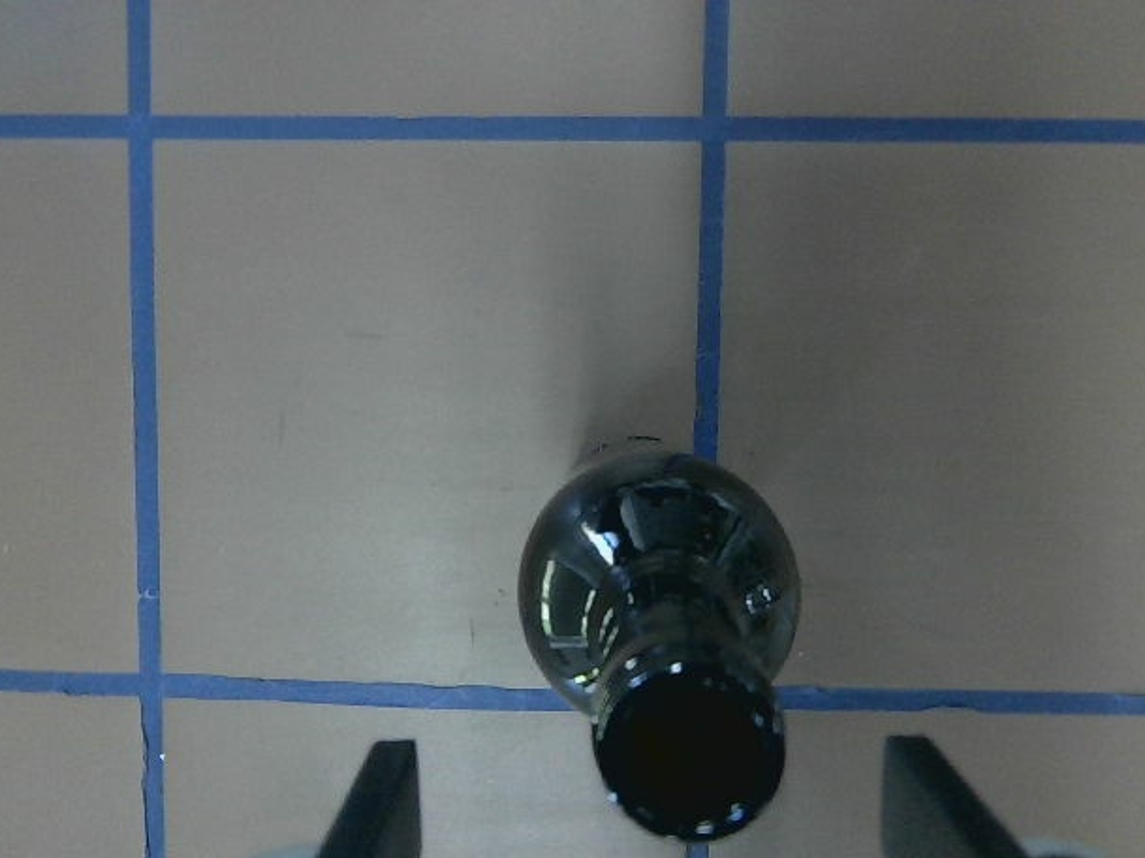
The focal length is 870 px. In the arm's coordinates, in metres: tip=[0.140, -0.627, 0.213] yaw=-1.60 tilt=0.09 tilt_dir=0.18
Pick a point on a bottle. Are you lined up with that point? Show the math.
Bottle: at (658, 578)
Where the gripper would land: (646, 767)
Offset right in the picture ≈ 0.004 m
Offset up in the picture ≈ 0.032 m
Picture right, in the arm's axes = (cos(yaw), sin(yaw)) = (cos(-1.60), sin(-1.60)) = (-0.029, -1.000)
Picture up, in the arm's axes = (-sin(yaw), cos(yaw)) = (1.000, -0.029)
Move = offset right * picture right + offset up * picture up = 0.004 * (-0.029, -1.000) + 0.032 * (1.000, -0.029) = (0.032, -0.005) m
New position = tip + move = (0.140, -0.627) + (0.032, -0.005) = (0.172, -0.632) m
Distance to move = sqrt(0.032^2 + (-0.005)^2) = 0.032 m
Lined up (within 0.02 m)? 0.032 >= 0.02, so no
